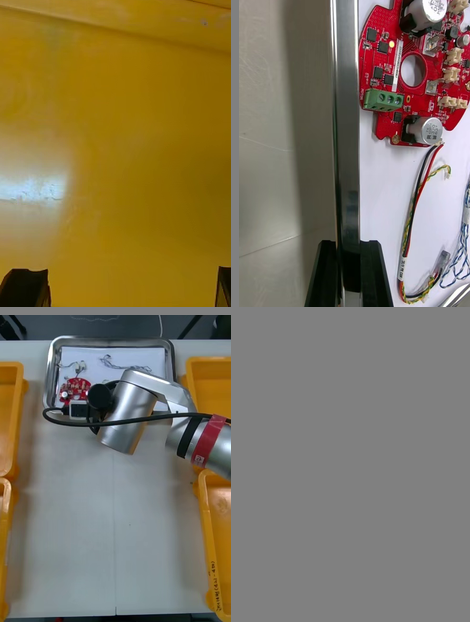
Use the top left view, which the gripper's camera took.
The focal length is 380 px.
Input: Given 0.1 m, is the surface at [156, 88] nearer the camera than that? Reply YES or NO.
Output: NO.
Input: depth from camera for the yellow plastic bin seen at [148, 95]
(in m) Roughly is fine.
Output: Estimated at 0.21 m.
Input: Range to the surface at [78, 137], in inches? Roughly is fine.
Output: Maybe 9 in.
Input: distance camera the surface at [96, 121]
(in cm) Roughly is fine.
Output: That's 22 cm.
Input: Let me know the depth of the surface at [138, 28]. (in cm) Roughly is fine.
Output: I'd say 13 cm.
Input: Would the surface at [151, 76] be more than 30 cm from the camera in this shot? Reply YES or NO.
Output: NO.
